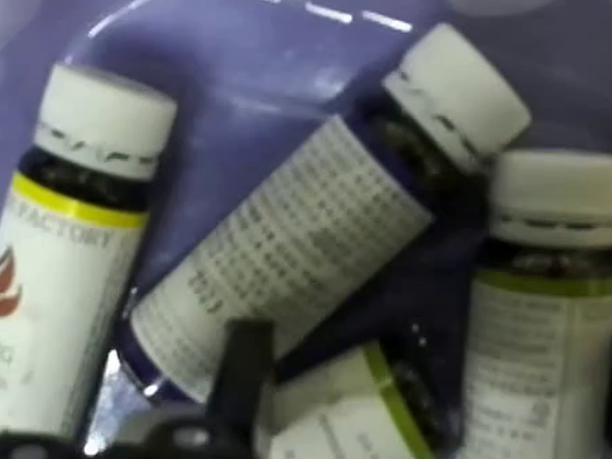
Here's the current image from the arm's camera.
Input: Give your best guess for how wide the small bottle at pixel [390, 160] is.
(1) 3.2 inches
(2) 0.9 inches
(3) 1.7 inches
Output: (2)
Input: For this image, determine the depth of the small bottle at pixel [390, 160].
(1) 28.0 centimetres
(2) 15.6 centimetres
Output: (2)
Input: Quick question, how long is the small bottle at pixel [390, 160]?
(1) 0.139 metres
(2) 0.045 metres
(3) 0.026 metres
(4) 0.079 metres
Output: (4)
